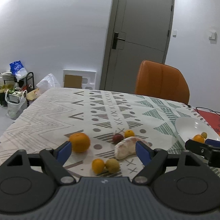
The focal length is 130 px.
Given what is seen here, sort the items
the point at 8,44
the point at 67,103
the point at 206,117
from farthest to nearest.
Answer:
the point at 8,44
the point at 206,117
the point at 67,103

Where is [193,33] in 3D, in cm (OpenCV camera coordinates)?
(97.3, -88.4, 101.5)

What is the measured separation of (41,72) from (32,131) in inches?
66.00

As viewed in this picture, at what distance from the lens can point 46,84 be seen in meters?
1.46

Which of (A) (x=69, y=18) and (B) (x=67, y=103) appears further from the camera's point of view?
(A) (x=69, y=18)

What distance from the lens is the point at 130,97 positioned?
53.5 cm

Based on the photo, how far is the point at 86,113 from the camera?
371 millimetres

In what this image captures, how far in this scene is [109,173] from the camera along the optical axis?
0.691 ft

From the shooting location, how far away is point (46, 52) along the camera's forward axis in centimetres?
147.6

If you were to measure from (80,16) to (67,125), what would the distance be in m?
1.64

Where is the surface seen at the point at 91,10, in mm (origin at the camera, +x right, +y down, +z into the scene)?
(-228, -1324, 1262)

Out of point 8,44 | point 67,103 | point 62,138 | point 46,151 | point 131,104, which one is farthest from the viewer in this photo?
point 8,44

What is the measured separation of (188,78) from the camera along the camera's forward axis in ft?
3.98

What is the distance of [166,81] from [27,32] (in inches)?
74.48

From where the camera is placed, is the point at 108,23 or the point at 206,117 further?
the point at 108,23

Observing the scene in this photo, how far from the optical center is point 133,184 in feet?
0.18

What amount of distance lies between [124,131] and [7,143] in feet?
0.94

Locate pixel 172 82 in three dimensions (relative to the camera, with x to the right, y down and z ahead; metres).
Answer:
(0.475, -0.212, 0.854)

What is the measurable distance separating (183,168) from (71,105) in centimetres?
38.4

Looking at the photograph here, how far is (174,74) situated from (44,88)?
1.49 metres

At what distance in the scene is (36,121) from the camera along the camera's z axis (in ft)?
0.97

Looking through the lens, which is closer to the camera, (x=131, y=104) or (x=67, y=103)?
(x=67, y=103)

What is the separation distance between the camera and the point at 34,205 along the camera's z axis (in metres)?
0.03
